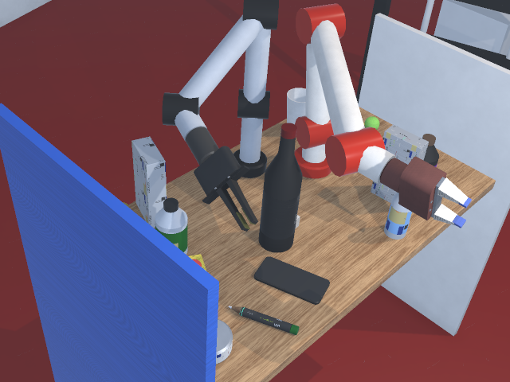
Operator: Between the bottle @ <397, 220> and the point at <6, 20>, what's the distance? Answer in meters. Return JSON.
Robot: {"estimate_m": 3.00}
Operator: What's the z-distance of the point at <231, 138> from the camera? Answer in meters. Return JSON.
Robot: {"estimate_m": 3.02}
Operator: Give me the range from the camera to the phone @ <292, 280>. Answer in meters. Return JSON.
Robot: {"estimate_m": 1.35}
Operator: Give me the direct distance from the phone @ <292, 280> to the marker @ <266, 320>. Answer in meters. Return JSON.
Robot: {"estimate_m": 0.12}
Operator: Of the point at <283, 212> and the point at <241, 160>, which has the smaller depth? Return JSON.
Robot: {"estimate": "point at <283, 212>"}
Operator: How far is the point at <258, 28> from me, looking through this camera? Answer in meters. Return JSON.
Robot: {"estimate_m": 1.33}
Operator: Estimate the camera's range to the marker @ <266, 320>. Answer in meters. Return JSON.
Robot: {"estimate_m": 1.26}
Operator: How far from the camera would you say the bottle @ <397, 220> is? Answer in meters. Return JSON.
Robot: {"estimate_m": 1.43}
